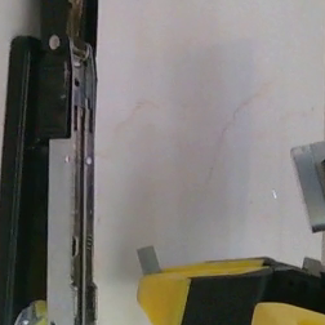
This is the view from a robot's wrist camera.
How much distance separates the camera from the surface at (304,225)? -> approximately 58.6cm
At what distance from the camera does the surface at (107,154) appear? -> approximately 28.2cm
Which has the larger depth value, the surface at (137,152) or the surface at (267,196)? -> the surface at (267,196)
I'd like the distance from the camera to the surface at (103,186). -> approximately 28.0cm
